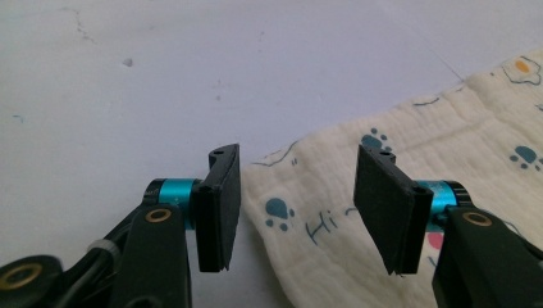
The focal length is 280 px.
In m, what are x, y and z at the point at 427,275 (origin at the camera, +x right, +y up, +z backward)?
(0.053, -0.042, -0.095)

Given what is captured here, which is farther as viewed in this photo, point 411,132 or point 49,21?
point 49,21

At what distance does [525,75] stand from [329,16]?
0.138 m

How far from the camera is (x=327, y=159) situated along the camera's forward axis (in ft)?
0.452

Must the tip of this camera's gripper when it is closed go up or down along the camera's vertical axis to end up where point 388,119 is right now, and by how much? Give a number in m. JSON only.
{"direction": "up", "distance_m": 0.026}

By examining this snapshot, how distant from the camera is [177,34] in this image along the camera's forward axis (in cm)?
17.8

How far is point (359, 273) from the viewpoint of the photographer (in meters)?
0.112

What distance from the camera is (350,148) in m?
0.140

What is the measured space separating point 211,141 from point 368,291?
0.313ft

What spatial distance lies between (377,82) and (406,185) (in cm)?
11.4

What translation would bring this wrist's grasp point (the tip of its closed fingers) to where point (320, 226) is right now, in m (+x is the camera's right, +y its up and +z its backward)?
(0.012, -0.024, -0.007)

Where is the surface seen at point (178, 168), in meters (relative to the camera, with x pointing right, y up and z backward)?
(-0.043, -0.007, -0.129)

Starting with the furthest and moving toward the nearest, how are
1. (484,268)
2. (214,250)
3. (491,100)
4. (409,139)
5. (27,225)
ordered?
(491,100)
(409,139)
(27,225)
(214,250)
(484,268)

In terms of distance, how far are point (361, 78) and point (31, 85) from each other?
0.610ft

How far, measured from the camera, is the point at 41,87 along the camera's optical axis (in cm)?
14.7

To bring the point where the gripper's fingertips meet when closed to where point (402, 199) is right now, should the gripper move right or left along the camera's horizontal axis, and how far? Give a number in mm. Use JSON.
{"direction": "right", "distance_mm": 24}

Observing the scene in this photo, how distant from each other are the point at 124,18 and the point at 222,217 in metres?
0.173

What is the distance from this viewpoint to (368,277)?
110 mm

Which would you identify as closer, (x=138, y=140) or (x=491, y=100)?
(x=138, y=140)

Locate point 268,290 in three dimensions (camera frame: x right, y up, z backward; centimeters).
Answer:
(-0.1, -5.2, -10.6)

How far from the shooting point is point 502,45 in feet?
0.658

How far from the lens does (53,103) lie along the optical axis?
14.3cm

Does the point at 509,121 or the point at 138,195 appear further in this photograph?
the point at 509,121

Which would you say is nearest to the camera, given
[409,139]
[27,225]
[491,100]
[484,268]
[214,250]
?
[484,268]

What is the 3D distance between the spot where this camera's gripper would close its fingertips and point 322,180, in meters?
0.023

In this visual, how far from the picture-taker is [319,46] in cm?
18.3

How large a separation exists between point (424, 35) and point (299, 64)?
10.2 centimetres
